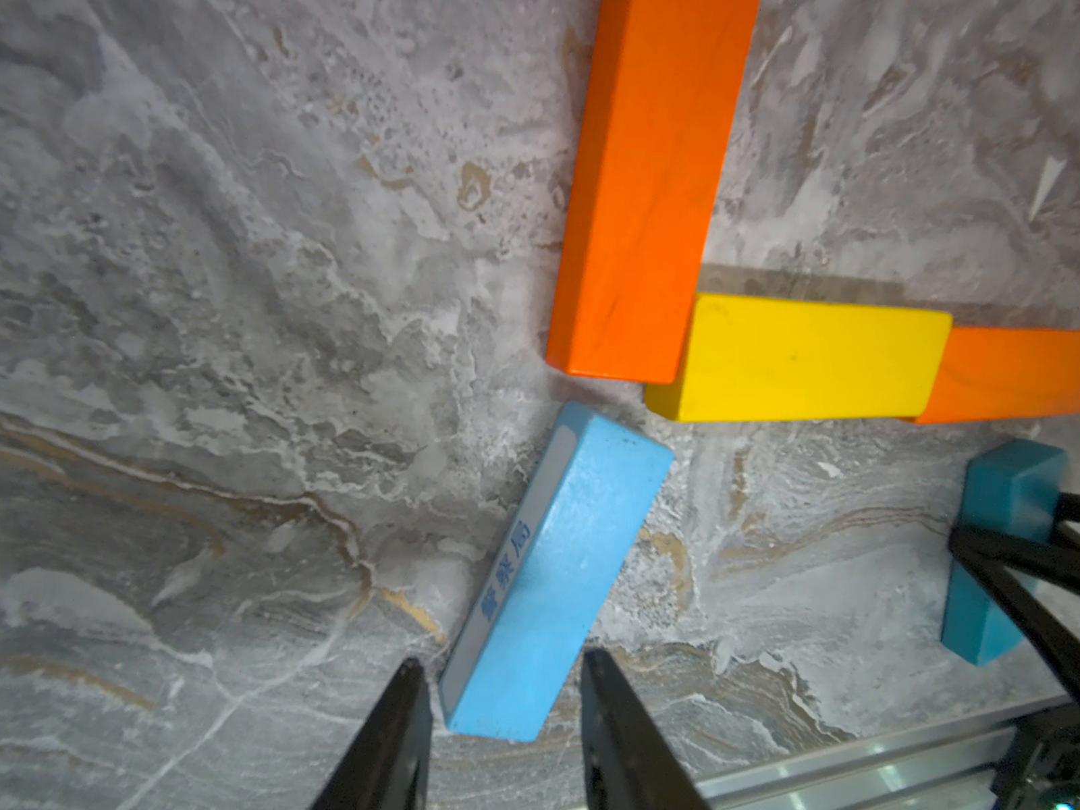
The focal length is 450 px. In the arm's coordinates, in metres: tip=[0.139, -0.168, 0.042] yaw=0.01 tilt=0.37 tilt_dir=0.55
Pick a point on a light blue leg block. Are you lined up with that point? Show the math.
Light blue leg block: at (600, 474)
Spot straight below the gripper: (475, 597)
Error right in the image ≈ 0.030 m
Error up in the image ≈ 0.032 m
Image right, in the arm's axes = (cos(yaw), sin(yaw)) = (cos(0.01), sin(0.01)) = (1.000, 0.010)
Image up, in the arm's axes = (-sin(yaw), cos(yaw)) = (-0.010, 1.000)
Move = error right · image right + error up · image up = 0.030 · (1.000, 0.010) + 0.032 · (-0.010, 1.000) = (0.030, 0.032) m
Target = tip + move = (0.139, -0.168) + (0.030, 0.032) = (0.169, -0.136) m
Length of the move = √(0.030² + 0.032²) = 0.044 m
Lined up (within 0.02 m)? 0.044 ≥ 0.02, so no
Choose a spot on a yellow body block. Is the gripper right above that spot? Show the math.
Yellow body block: at (775, 361)
Spot straight below the gripper: (475, 597)
Error right in the image ≈ 0.078 m
Error up in the image ≈ 0.055 m
Image right, in the arm's axes = (cos(yaw), sin(yaw)) = (cos(0.01), sin(0.01)) = (1.000, 0.010)
Image up, in the arm's axes = (-sin(yaw), cos(yaw)) = (-0.010, 1.000)
Move = error right · image right + error up · image up = 0.078 · (1.000, 0.010) + 0.055 · (-0.010, 1.000) = (0.077, 0.056) m
Target = tip + move = (0.139, -0.168) + (0.077, 0.056) = (0.216, -0.112) m
Length of the move = √(0.077² + 0.056²) = 0.095 m
Lined up (within 0.02 m)? 0.095 ≥ 0.02, so no
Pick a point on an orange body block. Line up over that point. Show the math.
Orange body block: at (672, 48)
Spot straight below the gripper: (475, 597)
Error right in the image ≈ 0.039 m
Error up in the image ≈ 0.114 m
Image right, in the arm's axes = (cos(yaw), sin(yaw)) = (cos(0.01), sin(0.01)) = (1.000, 0.010)
Image up, in the arm's axes = (-sin(yaw), cos(yaw)) = (-0.010, 1.000)
Move = error right · image right + error up · image up = 0.039 · (1.000, 0.010) + 0.114 · (-0.010, 1.000) = (0.038, 0.114) m
Target = tip + move = (0.139, -0.168) + (0.038, 0.114) = (0.177, -0.054) m
Length of the move = √(0.038² + 0.114²) = 0.120 m
Lined up to begin with (within 0.02 m)? 0.120 ≥ 0.02, so no
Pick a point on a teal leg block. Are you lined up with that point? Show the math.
Teal leg block: at (1014, 476)
Spot straight below the gripper: (475, 597)
Error right in the image ≈ 0.200 m
Error up in the image ≈ 0.008 m
Image right, in the arm's axes = (cos(yaw), sin(yaw)) = (cos(0.01), sin(0.01)) = (1.000, 0.010)
Image up, in the arm's axes = (-sin(yaw), cos(yaw)) = (-0.010, 1.000)
Move = error right · image right + error up · image up = 0.200 · (1.000, 0.010) + 0.008 · (-0.010, 1.000) = (0.200, 0.010) m
Target = tip + move = (0.139, -0.168) + (0.200, 0.010) = (0.339, -0.158) m
Length of the move = √(0.200² + 0.010²) = 0.200 m
Lined up (within 0.02 m)? 0.200 ≥ 0.02, so no
